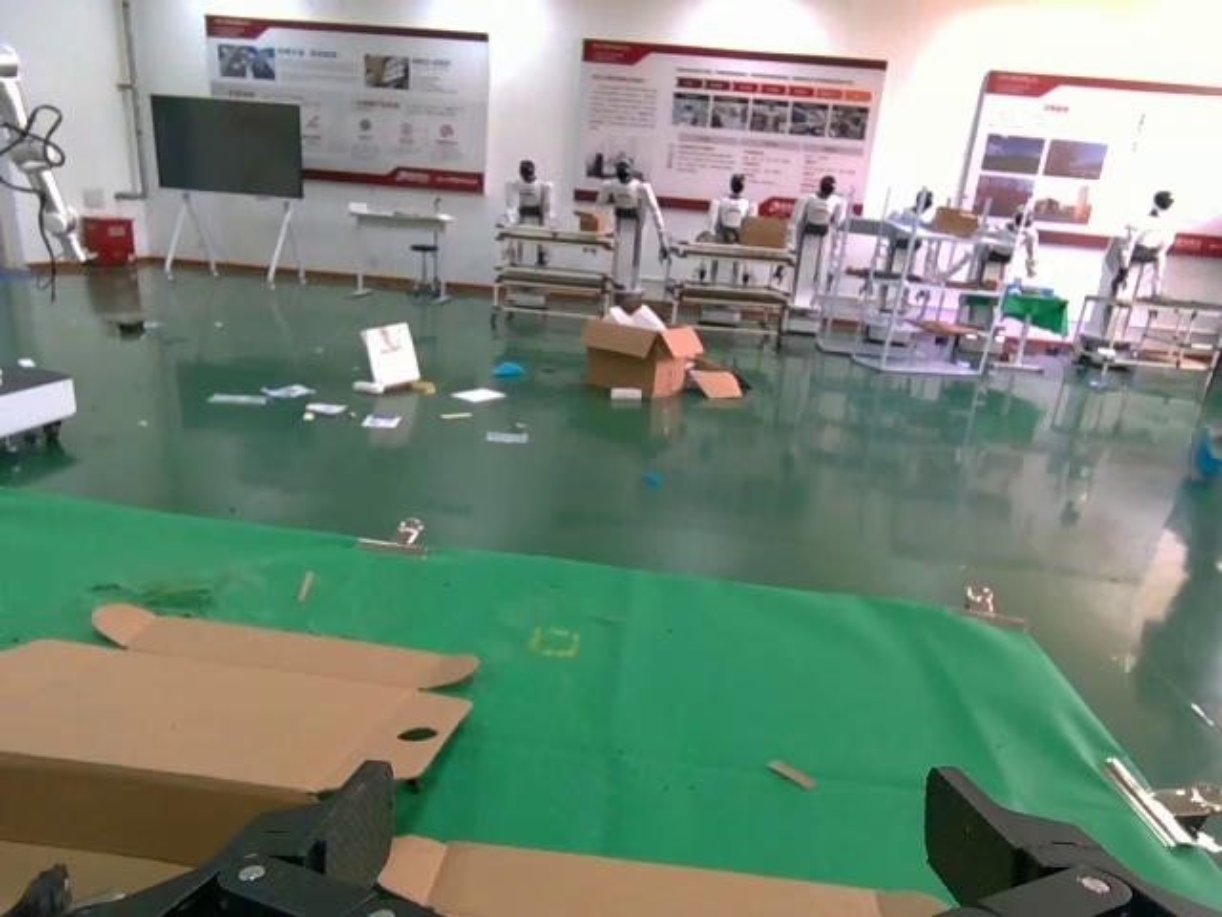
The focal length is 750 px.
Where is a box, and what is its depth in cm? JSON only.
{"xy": [625, 354], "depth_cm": 394.2}
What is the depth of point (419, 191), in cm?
507.4
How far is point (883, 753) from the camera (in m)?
0.524
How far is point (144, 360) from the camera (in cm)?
389.6
